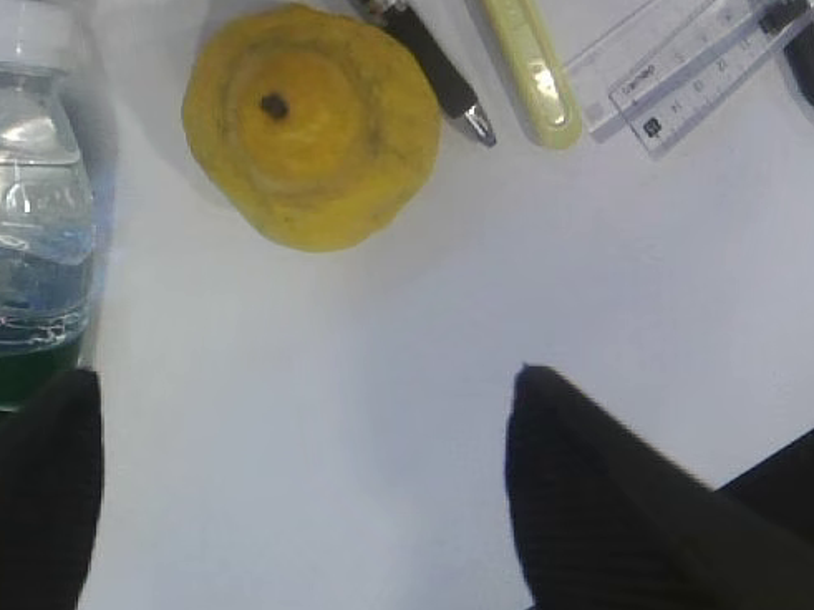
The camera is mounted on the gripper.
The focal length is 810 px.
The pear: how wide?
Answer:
Approximately 6.5 centimeters.
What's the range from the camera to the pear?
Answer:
Approximately 18.3 centimeters.
